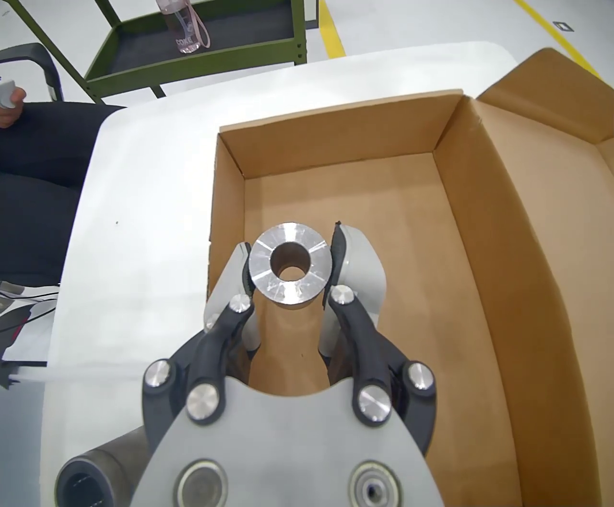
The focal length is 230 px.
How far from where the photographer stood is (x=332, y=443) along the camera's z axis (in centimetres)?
5.0

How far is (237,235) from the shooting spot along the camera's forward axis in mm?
207

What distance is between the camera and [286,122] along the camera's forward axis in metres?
0.187

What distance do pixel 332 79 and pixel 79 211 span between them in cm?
36.2

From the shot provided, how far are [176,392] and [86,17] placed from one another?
10.475 feet

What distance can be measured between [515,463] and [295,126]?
307 millimetres

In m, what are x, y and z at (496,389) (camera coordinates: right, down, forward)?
(0.146, 0.110, 0.158)

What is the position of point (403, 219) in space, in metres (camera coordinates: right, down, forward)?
(0.094, -0.021, 0.211)

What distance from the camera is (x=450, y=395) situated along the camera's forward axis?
0.161m

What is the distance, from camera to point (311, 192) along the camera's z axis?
0.766 feet

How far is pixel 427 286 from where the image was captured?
18.9 centimetres

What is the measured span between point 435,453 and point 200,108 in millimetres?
433

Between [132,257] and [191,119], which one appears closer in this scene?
[132,257]

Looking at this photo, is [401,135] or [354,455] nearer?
[354,455]

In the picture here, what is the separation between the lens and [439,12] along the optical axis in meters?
1.224

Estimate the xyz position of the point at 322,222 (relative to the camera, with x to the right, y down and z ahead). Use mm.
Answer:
(20, -19, 221)

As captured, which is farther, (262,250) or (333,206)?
(333,206)

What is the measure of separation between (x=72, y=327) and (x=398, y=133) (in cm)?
37.9

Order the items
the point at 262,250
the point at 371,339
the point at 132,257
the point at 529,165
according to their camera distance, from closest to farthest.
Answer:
1. the point at 371,339
2. the point at 262,250
3. the point at 529,165
4. the point at 132,257

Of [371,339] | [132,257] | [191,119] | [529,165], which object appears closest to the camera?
[371,339]

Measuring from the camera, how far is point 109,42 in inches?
26.39

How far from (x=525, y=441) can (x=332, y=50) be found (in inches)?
63.04

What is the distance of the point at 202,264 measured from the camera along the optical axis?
230mm
